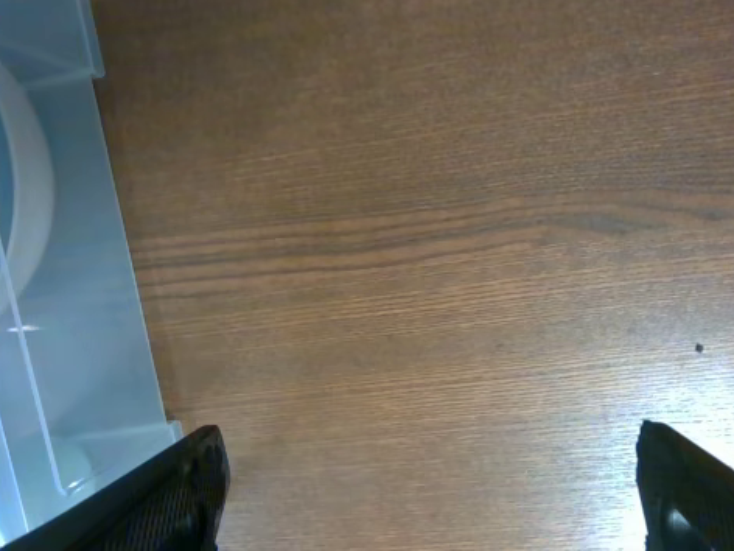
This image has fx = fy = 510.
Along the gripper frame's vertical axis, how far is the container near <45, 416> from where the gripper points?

Move 139 mm down.

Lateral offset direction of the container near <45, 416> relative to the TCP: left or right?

My answer: left.

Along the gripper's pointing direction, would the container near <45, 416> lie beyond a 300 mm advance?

no

